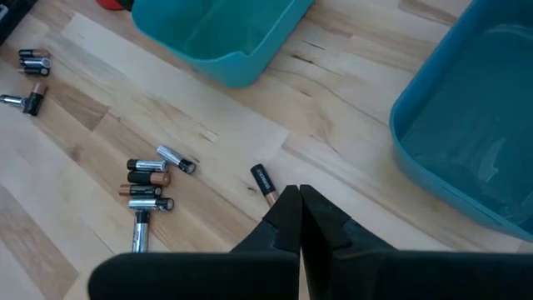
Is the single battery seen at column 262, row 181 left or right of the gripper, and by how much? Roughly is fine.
2 cm to the left to line up with the single battery seen at column 262, row 181.
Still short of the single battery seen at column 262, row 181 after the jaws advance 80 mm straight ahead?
yes
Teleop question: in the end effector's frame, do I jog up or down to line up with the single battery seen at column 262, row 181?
To aim directly at the single battery seen at column 262, row 181, the end effector must shift, in its own frame, down.
